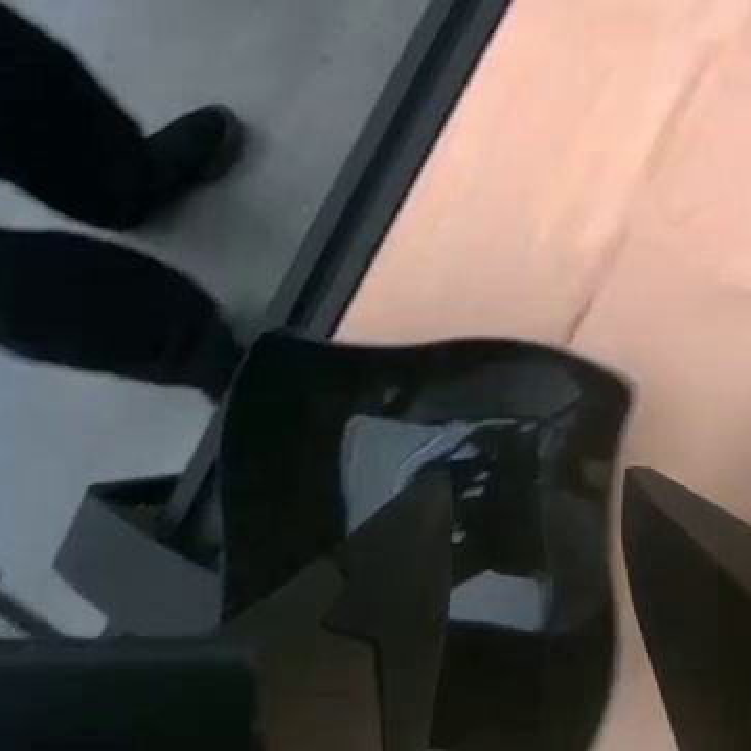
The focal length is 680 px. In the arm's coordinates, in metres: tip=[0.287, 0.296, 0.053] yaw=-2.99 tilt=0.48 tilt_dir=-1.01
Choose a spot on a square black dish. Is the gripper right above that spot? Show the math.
Square black dish: pixel (515, 515)
Spot straight below the gripper: (560, 483)
Error right in the image ≈ -0.010 m
Error up in the image ≈ -0.008 m
Image right, in the arm's axes = (cos(yaw), sin(yaw)) = (cos(-2.99), sin(-2.99)) = (-0.989, -0.151)
Image up, in the arm's axes = (-sin(yaw), cos(yaw)) = (0.151, -0.989)
Move = error right * image right + error up * image up = -0.010 * (-0.989, -0.151) + (-0.008) * (0.151, -0.989) = (0.009, 0.009) m
Goal = tip + move = (0.287, 0.296) + (0.009, 0.009) = (0.296, 0.305) m
Distance to move = sqrt(0.009^2 + 0.009^2) = 0.013 m
Lined up (within 0.02 m)? 0.013 < 0.02, so yes
